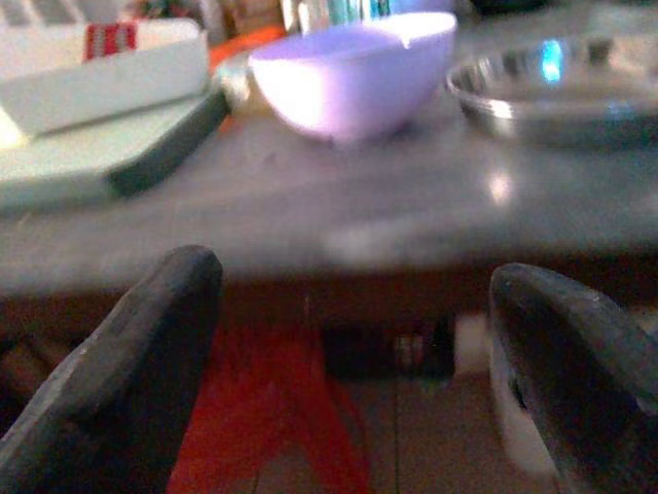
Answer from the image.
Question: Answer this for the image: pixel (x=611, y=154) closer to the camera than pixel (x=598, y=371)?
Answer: No.

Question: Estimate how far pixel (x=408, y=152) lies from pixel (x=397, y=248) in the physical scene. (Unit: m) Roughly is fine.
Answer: 0.09 meters.

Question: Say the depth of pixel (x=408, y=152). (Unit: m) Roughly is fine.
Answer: 0.25 meters.

